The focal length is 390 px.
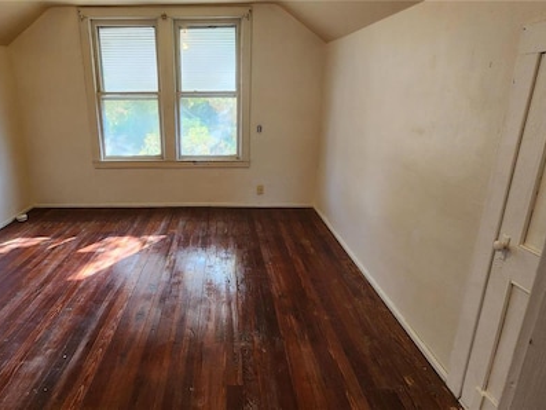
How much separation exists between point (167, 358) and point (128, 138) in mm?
3133

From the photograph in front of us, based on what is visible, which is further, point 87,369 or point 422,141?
point 422,141

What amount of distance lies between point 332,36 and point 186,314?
306 centimetres

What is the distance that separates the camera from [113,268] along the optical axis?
10.0 ft

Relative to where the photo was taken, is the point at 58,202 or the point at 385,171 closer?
the point at 385,171

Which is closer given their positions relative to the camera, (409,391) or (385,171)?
(409,391)

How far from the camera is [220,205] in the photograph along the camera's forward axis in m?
4.82

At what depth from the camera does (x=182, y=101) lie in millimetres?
4429

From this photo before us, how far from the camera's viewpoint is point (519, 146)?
1599 mm

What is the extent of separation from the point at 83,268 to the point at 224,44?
2858 mm

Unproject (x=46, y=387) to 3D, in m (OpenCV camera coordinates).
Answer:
(-1.12, 0.90, 1.78)

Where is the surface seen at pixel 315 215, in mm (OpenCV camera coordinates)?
(472, 120, 4674)

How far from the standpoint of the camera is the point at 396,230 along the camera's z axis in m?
2.70

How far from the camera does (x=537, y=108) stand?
1523mm

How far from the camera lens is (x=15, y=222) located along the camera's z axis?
13.1 ft

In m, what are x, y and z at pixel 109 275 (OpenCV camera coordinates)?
(-1.30, 0.56, 2.93)

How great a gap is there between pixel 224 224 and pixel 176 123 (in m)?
1.35

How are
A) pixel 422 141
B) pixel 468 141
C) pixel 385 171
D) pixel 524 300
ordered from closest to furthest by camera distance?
pixel 524 300 → pixel 468 141 → pixel 422 141 → pixel 385 171

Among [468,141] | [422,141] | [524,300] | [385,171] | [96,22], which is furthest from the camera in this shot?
[96,22]

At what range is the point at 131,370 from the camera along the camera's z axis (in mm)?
1953

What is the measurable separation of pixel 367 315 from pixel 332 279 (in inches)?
20.3

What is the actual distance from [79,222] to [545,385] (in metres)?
4.32

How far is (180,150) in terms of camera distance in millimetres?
4613
